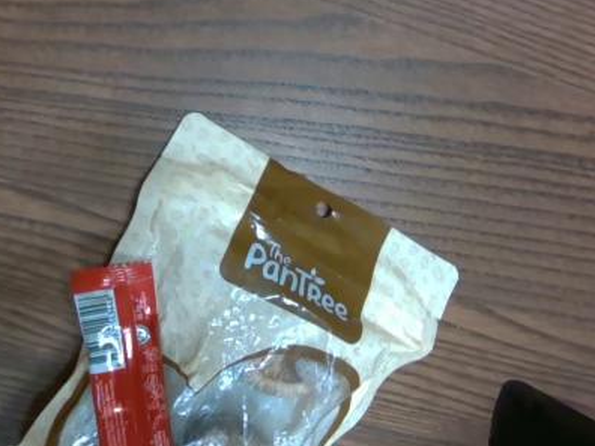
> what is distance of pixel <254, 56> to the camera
The depth is 0.230 m.
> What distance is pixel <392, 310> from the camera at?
About 0.236 m.
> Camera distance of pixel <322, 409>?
Estimated at 0.218 m.
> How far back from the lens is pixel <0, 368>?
That's 0.198 m.
